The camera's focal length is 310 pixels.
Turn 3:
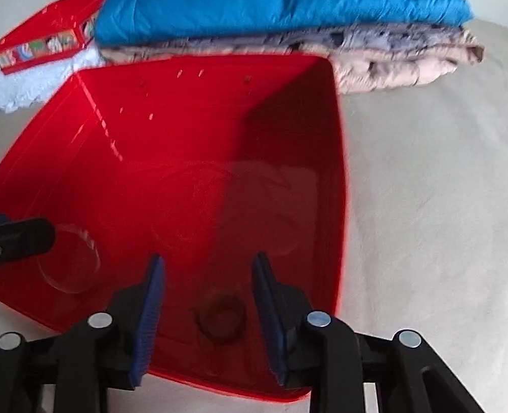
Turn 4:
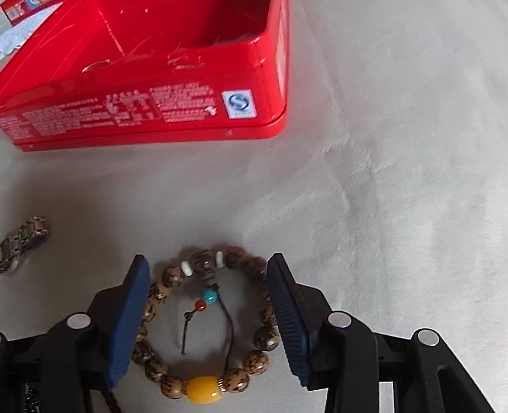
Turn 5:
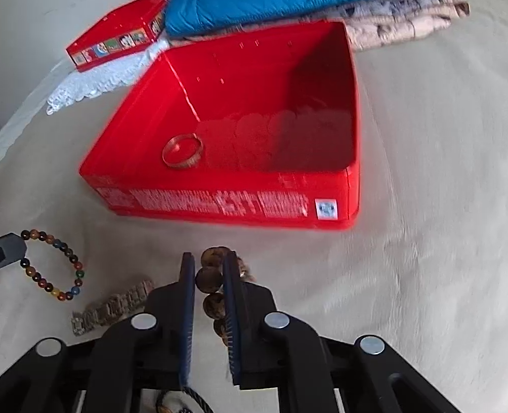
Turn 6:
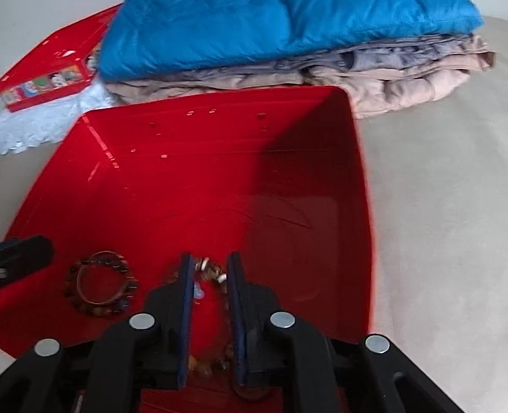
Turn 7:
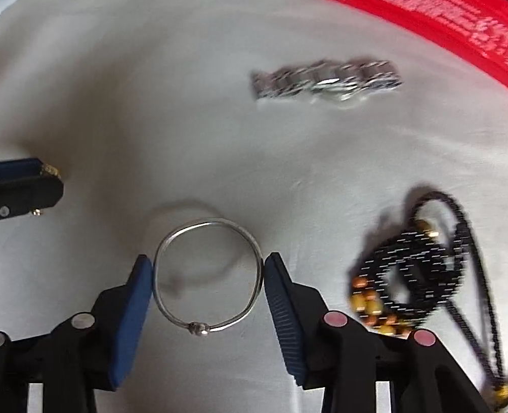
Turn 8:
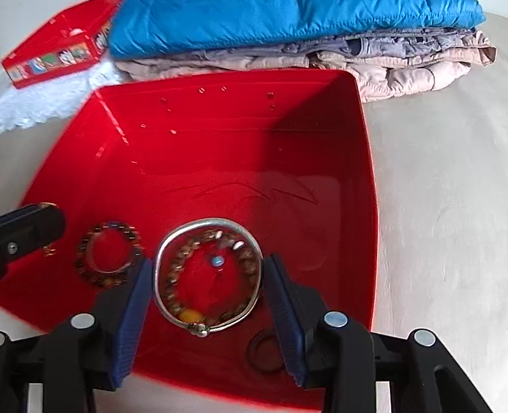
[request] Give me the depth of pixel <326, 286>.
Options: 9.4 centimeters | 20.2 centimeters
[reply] 20.2 centimeters
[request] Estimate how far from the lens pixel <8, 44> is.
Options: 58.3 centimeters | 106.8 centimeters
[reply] 58.3 centimeters
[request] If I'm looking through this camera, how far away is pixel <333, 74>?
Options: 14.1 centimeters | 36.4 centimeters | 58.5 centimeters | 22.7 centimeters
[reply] 22.7 centimeters
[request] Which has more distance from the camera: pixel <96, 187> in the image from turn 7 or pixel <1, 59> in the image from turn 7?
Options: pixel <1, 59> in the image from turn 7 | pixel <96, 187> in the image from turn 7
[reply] pixel <1, 59> in the image from turn 7
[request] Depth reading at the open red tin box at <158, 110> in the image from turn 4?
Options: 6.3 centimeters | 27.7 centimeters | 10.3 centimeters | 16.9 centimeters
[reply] 16.9 centimeters
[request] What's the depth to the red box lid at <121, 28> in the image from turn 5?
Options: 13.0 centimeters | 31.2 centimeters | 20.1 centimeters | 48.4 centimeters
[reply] 48.4 centimeters
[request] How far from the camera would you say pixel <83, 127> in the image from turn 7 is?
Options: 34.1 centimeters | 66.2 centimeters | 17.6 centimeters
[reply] 17.6 centimeters
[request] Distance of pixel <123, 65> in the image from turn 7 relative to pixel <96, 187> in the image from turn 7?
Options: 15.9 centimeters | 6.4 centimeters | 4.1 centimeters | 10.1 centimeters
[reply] 10.1 centimeters
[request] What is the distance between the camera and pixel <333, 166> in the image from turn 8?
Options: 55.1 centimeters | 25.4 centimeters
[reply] 25.4 centimeters
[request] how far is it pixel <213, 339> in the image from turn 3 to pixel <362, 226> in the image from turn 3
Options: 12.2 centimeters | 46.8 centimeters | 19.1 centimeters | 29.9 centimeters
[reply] 12.2 centimeters
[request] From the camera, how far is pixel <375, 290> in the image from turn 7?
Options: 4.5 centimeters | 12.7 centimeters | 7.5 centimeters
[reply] 12.7 centimeters
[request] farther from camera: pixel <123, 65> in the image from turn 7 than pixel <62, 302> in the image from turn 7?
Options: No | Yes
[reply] Yes
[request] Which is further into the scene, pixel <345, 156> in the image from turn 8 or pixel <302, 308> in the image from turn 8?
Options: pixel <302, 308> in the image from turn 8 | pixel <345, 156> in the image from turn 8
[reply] pixel <345, 156> in the image from turn 8
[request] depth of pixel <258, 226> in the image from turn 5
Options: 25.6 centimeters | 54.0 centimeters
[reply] 25.6 centimeters
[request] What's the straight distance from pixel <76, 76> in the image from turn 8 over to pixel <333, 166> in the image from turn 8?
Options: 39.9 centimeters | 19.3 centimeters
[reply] 39.9 centimeters
